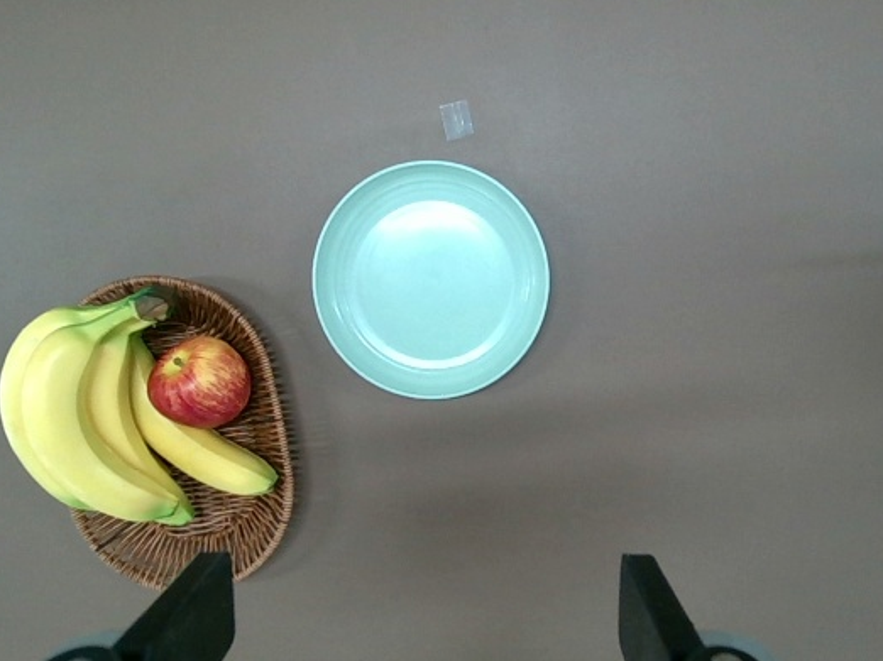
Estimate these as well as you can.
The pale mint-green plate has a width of 19.6 cm.
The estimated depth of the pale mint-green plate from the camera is 56.3 cm.
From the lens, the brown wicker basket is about 56.6 cm away.
